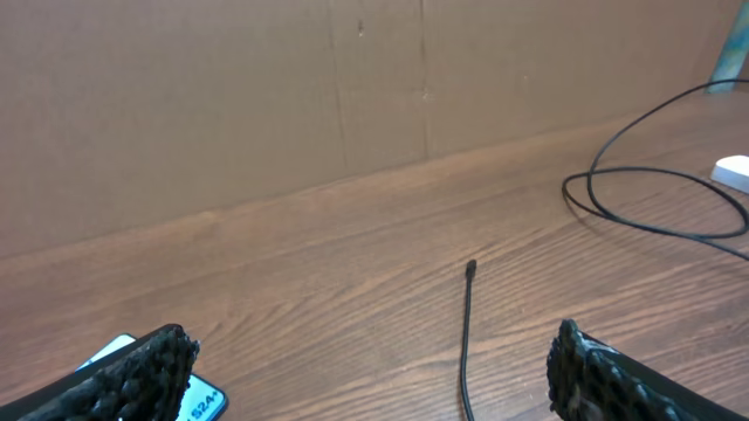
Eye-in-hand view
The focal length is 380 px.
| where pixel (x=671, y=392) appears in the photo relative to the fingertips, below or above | Below |
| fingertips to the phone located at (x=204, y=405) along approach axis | 14 centimetres |
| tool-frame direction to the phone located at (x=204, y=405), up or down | Down |
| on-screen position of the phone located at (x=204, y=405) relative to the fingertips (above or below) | Below |
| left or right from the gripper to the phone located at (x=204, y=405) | Left |
